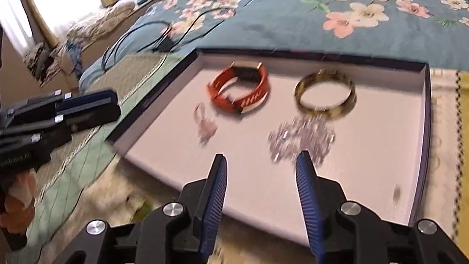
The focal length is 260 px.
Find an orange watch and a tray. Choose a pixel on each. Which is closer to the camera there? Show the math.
Orange watch: pixel (248, 72), depth ≈ 29.9 cm
Tray: pixel (377, 156), depth ≈ 19.1 cm
Compare the depths: 19.1 < 29.9
Answer: tray
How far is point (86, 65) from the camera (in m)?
1.795
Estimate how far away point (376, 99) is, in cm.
23.6
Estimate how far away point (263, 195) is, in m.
0.195
